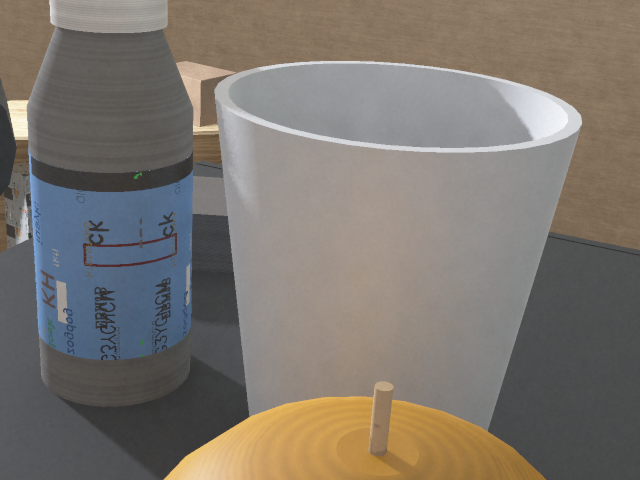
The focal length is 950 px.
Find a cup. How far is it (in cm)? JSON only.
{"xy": [386, 227], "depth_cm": 18.5}
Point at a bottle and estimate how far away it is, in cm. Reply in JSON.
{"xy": [111, 204], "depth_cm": 24.6}
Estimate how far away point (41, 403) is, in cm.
26.8
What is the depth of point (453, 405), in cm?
21.2
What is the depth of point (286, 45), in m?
4.20
